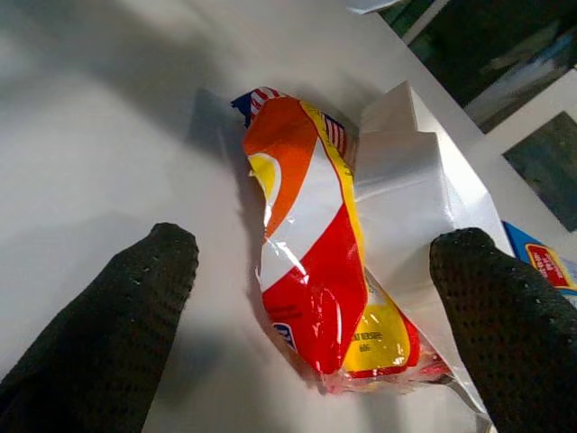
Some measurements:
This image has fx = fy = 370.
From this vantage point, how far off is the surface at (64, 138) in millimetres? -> 105
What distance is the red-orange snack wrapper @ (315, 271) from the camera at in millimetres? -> 104
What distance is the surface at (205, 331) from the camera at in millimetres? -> 97
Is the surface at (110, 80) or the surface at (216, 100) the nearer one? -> surface at (110, 80)
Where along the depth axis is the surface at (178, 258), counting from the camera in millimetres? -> 84
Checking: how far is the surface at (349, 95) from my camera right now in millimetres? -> 261
